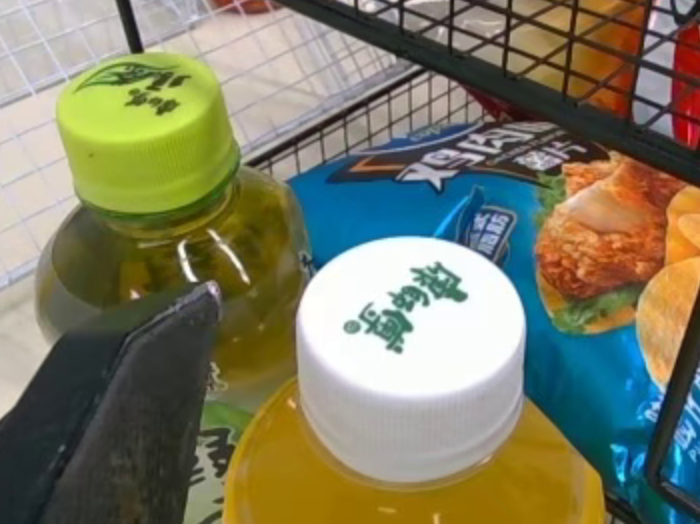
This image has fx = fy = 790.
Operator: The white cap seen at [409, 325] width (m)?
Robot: 0.028
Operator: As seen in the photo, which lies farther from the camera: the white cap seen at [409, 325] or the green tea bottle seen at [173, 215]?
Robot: green tea bottle
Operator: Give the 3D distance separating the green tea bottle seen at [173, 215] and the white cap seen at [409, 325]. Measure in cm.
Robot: 7.0
